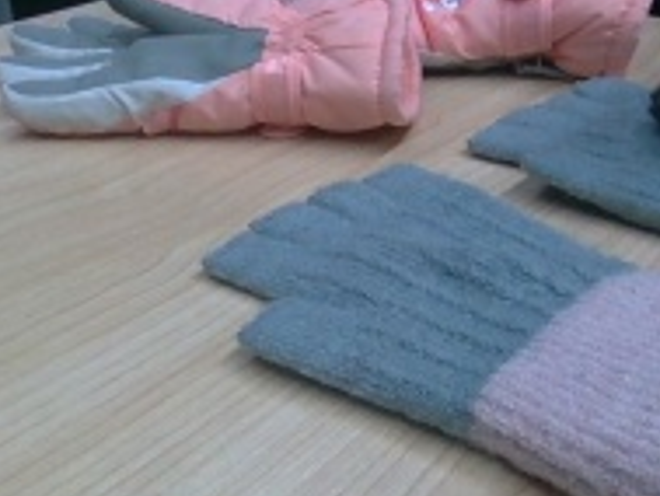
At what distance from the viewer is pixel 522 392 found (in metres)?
0.175

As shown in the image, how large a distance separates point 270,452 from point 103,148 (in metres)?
0.201

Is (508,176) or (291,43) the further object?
(291,43)

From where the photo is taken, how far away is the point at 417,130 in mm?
347

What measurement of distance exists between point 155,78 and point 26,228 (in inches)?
3.73

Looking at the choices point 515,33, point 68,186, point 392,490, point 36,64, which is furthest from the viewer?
point 515,33

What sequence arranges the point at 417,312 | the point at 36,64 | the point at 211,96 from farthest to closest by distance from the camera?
the point at 36,64 > the point at 211,96 > the point at 417,312

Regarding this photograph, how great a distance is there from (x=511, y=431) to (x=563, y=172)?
0.142 m

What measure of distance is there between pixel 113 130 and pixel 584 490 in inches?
9.87

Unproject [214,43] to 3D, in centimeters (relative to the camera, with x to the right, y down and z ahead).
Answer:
(-5.2, -9.1, 33.7)

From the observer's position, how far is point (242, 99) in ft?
1.058

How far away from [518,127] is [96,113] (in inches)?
7.06

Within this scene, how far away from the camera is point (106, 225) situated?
0.888ft

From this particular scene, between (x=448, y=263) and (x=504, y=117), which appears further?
(x=504, y=117)

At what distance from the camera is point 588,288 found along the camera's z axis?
21.4cm

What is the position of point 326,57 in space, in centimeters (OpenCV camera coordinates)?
(-0.3, -7.7, 31.6)

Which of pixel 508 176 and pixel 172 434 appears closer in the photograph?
pixel 172 434

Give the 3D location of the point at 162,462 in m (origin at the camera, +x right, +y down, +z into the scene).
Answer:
(-0.039, 0.050, 0.172)

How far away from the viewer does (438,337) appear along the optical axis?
19.7 centimetres

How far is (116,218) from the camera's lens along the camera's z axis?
0.276 m

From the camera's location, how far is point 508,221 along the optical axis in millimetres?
254

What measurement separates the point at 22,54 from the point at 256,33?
0.133 meters

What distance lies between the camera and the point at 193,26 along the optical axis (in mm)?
349
